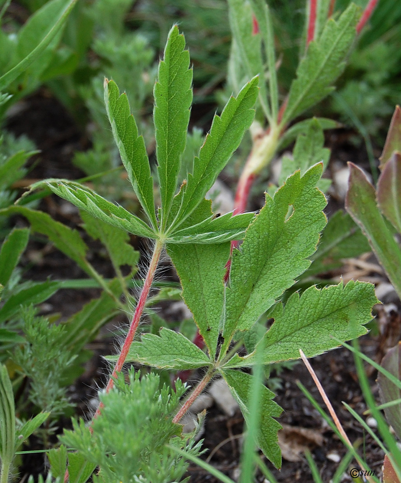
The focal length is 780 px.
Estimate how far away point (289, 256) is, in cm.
17.1
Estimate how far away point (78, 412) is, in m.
0.222
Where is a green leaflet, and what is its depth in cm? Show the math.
Position in the image: (172, 115)
Endpoints: (165, 228), (176, 26)
Size in the image = sqrt((176 - 165)^2 + (228 - 26)^2) = 202 px
Physical size: about 4.3 cm
Distance = focal length * physical size / size in the image = 780 * 4.3 / 202 = 16.6 cm
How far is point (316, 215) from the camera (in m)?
0.170
